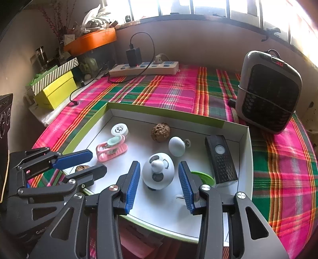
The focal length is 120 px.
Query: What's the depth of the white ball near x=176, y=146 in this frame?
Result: Roughly 5.8 inches.
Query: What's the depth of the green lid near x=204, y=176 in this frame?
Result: Roughly 4.3 inches.
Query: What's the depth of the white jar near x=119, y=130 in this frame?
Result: Roughly 7.1 inches.
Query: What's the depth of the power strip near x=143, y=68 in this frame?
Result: Roughly 14.2 inches.
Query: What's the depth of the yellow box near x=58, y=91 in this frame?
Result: Roughly 12.9 inches.
